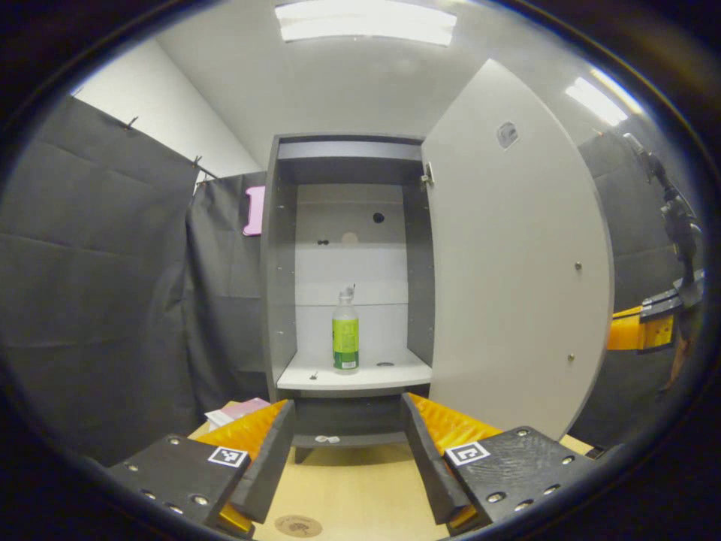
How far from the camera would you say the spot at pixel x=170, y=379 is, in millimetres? 772 millimetres
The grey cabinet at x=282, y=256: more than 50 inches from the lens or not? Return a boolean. false
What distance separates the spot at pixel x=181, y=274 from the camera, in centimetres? 97.0 centimetres
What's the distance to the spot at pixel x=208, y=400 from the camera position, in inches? 36.4 inches
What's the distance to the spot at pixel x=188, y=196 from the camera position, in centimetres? 108.0 centimetres
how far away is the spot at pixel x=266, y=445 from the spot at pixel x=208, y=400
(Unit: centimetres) 134.4 centimetres
